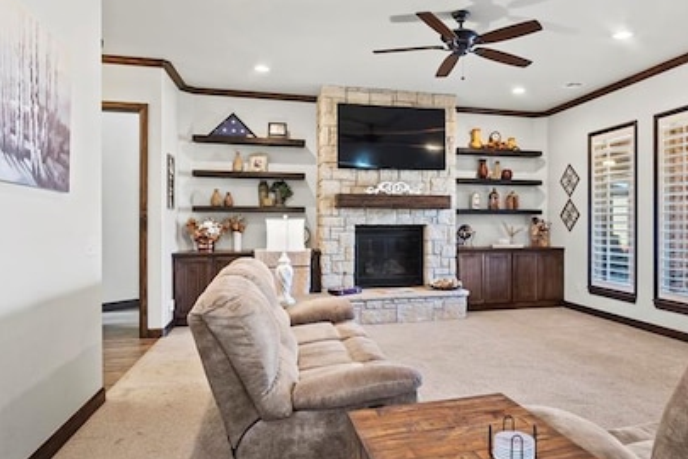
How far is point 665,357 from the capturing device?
414cm

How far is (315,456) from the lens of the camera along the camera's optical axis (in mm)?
2159

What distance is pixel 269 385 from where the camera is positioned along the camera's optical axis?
6.97 ft

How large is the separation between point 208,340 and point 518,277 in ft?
18.0

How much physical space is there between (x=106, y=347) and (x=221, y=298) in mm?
3724

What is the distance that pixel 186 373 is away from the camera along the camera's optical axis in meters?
4.26

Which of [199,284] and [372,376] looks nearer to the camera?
[372,376]

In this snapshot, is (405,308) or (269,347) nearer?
(269,347)

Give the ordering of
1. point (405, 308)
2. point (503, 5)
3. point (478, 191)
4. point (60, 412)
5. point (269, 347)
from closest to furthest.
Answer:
point (269, 347) → point (60, 412) → point (503, 5) → point (405, 308) → point (478, 191)

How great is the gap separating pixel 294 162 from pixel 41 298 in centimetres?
442

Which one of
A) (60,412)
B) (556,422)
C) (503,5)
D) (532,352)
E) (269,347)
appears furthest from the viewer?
(532,352)

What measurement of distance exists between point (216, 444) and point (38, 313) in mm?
1090

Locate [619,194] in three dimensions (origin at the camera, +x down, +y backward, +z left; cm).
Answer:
(-42, -571, -329)

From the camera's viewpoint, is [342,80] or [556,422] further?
[342,80]

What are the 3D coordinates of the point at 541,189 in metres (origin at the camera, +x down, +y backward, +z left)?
(-0.60, -7.33, -2.96)

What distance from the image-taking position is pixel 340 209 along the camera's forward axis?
641 centimetres

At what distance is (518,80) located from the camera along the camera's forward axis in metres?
5.70

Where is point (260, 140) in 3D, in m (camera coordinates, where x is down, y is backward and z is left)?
(-1.11, -6.60, 0.99)

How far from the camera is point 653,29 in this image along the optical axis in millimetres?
4037

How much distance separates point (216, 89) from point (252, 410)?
17.0 feet

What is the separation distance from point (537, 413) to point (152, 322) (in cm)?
480

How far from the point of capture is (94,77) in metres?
3.45

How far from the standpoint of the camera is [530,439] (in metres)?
1.18
